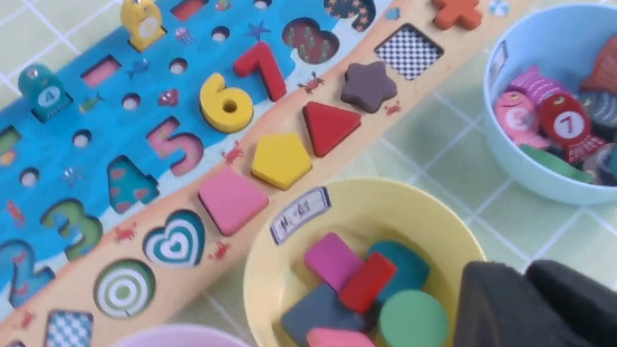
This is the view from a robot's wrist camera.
Before the grasp: does the teal heart @ (176,243) fit within a 0.6 inches grip aperture? Return JSON. Answer: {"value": false}
